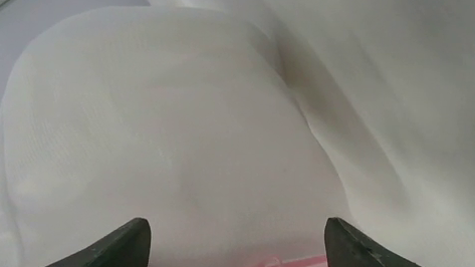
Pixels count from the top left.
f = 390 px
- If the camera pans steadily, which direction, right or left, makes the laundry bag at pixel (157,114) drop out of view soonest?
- Right
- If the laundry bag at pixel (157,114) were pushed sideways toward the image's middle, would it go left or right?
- Right
